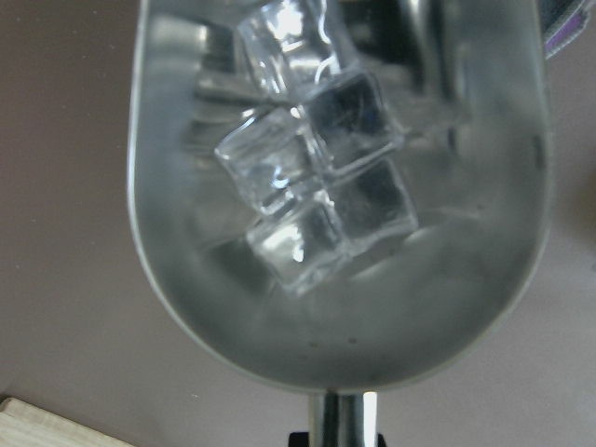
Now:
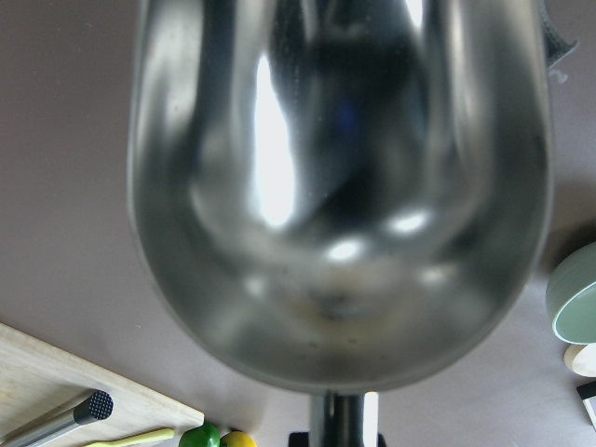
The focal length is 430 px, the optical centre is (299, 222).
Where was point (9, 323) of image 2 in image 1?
[57, 410]
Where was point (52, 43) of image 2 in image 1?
[76, 70]
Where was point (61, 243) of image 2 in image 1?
[104, 299]
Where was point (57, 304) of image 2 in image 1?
[105, 378]
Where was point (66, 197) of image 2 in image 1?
[104, 243]
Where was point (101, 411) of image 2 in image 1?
out of view
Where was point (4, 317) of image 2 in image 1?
[51, 402]
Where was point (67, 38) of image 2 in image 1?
[90, 62]
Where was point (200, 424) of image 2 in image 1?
out of view
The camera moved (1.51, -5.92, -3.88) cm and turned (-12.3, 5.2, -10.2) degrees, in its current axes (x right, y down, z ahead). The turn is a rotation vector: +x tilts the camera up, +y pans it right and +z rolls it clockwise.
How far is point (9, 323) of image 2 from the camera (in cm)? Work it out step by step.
Same point in image 1: (57, 410)
Lens distortion: small
Without the rotation = (57, 410) rotated by (12.3, -5.2, 10.2) degrees = (-3, 268)
Parallax in y = 268 - 323 = -55 px
Pixels from centre = 268 - 222 = 46 px
Depth = (focal length × move down - pixels from centre × move ahead) / parallax = (430 × (-5.92) - 46 × (-3.88)) / (-55) = (-2545.6 - (-178.48)) / (-55) = -2367.12 / (-55) = 43.0 cm
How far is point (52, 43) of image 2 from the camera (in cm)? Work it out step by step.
Same point in image 1: (76, 70)
Lens distortion: small
Without the rotation = (76, 70) rotated by (12.3, -5.2, 10.2) degrees = (38, -107)
Parallax in y = -107 - 43 = -150 px
Pixels from centre = -107 - 222 = -329 px
Depth = (focal length × move down - pixels from centre × move ahead) / parallax = (430 × (-5.92) - (-329) × (-3.88)) / (-150) = (-2545.6 - 1276.52) / (-150) = -3822.12 / (-150) = 25.5 cm
